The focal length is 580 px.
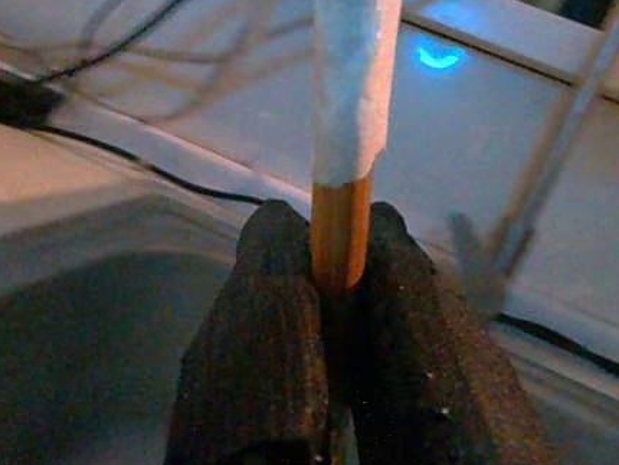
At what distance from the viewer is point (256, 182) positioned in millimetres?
496

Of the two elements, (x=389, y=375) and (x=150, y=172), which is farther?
(x=150, y=172)

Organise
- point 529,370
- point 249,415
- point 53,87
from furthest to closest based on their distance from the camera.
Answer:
point 53,87 > point 529,370 > point 249,415

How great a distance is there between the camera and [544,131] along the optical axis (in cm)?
44.1

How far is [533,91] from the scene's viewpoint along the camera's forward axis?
439 mm

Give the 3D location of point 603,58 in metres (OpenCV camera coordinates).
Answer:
(0.197, -0.117, 0.386)

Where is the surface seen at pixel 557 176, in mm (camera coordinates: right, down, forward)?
(175, -40, 414)

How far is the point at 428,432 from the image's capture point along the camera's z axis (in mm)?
60

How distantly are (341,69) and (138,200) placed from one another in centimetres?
38.2

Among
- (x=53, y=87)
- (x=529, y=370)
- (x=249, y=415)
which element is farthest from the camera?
(x=53, y=87)

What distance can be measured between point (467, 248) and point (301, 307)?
1.141ft

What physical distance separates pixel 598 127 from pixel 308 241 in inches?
17.05

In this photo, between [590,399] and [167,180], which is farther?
[167,180]

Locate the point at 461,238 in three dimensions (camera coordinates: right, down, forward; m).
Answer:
(0.102, 0.004, 0.397)

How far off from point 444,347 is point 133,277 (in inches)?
12.50

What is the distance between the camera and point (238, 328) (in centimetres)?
6.4

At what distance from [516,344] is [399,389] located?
419 mm

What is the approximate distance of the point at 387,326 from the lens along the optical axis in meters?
0.069

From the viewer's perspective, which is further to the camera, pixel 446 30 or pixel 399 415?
pixel 446 30

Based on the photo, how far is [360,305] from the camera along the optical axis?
76 millimetres

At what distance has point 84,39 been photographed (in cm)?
48.5

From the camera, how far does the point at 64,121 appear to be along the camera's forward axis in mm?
497
